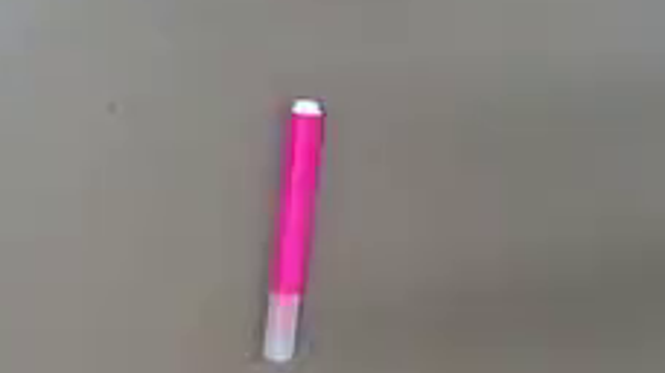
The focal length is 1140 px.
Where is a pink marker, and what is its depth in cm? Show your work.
Location: (293, 231)
Endpoints: (276, 363), (309, 100)
Span in pixels = √((309 - 276)² + (363 - 100)²) = 265 px
Actual span ≈ 13.2 cm
Depth = focal length × actual span / span in pixels = 1140 × 13.2 / 265 = 56.8 cm
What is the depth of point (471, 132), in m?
0.564
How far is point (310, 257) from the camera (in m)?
0.577
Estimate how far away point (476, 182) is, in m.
0.570
